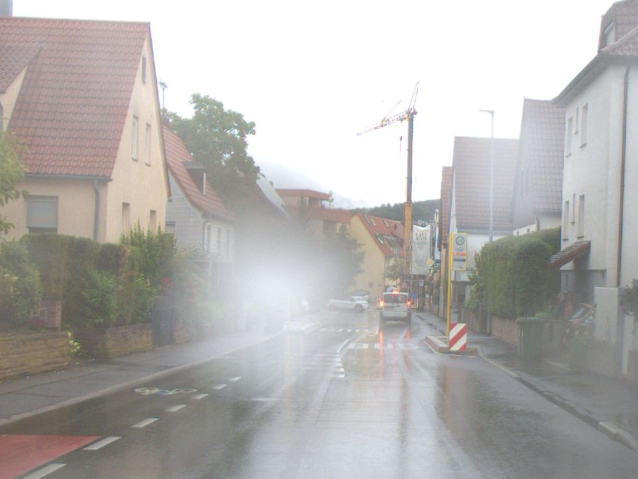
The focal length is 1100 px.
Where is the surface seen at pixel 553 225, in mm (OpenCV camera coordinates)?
(9976, -579, 46460)

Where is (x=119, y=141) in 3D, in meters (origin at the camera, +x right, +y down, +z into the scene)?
(-5.84, -2.72, 33.27)

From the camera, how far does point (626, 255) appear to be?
103ft

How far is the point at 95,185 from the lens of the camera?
3246cm

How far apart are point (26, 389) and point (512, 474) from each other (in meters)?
17.5

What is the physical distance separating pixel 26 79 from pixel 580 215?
1801 cm

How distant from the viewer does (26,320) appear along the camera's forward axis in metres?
21.2

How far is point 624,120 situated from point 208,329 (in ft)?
48.8

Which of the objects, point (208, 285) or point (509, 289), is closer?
point (509, 289)

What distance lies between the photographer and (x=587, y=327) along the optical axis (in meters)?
22.6

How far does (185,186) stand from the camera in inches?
1917

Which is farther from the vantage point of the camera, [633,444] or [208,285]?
[208,285]

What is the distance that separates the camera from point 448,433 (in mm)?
31183

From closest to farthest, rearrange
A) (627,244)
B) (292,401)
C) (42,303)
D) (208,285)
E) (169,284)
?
(42,303) < (627,244) < (169,284) < (208,285) < (292,401)

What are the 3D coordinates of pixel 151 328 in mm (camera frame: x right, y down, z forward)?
(-4327, 2216, 28955)

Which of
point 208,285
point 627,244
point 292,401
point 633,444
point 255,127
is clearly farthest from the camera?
point 255,127

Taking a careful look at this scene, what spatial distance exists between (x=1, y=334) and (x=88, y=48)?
18677mm

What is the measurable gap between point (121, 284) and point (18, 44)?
1328 cm

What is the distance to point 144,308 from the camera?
1133 inches

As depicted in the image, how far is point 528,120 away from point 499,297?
15.3 meters

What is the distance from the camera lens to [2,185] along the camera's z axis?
1695cm

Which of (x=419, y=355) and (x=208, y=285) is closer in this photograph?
(x=419, y=355)

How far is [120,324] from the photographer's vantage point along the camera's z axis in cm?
2745
